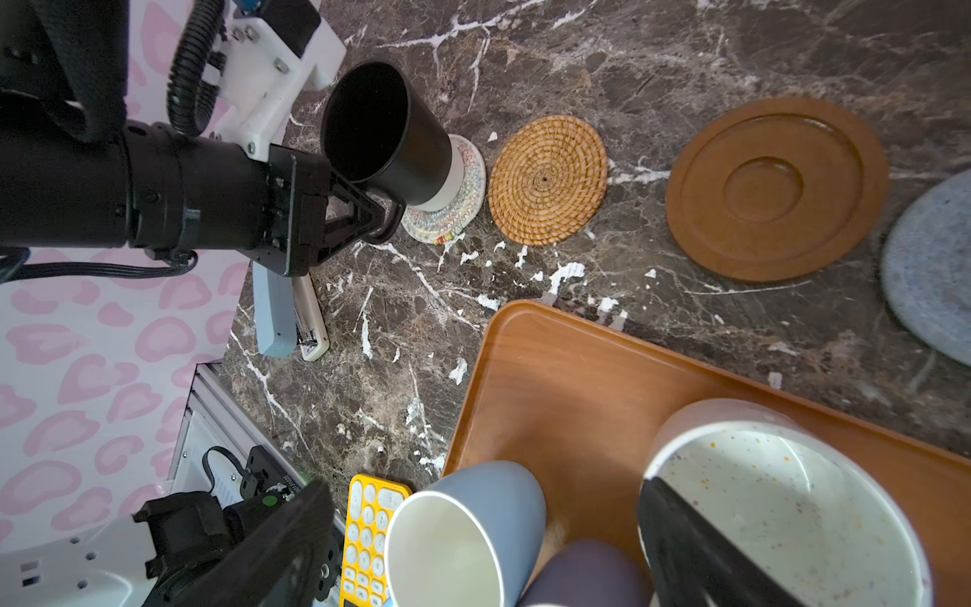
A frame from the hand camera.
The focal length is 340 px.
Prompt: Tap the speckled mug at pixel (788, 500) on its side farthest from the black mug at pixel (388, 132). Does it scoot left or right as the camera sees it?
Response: left

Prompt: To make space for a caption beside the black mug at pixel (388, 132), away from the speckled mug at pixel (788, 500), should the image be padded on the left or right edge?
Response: left

